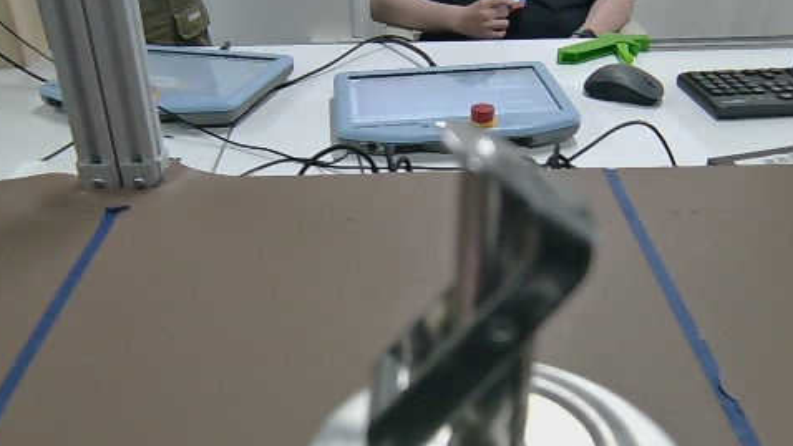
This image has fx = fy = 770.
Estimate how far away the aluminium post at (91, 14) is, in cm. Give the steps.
Physical size ≈ 6.7 cm
Edge pixels: (45, 26), (139, 3)
Size in the image = √((139 − 45)² + (26 − 3)²) = 97 px
Distance from the camera = focal length × physical size / size in the image = 770 × 6.7 / 97 = 53.2 cm
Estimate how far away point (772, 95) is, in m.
1.01
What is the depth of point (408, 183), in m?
0.63
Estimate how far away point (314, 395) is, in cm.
42.1
